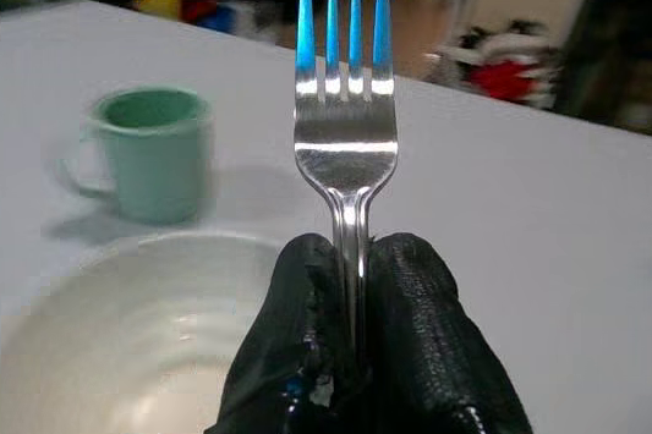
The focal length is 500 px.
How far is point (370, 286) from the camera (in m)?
0.086
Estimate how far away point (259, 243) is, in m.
0.256
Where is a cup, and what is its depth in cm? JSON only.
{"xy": [160, 161], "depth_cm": 31.6}
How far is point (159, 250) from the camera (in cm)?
24.8
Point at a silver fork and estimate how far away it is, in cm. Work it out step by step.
Position in the image: (345, 126)
Edge pixels: (296, 160), (396, 154)
Apparent span = √((396 − 296)² + (160 − 154)²) = 100 px
True span ≈ 2.4 cm
Distance from the camera = focal length × true span / apparent span = 500 × 2.4 / 100 = 12.0 cm
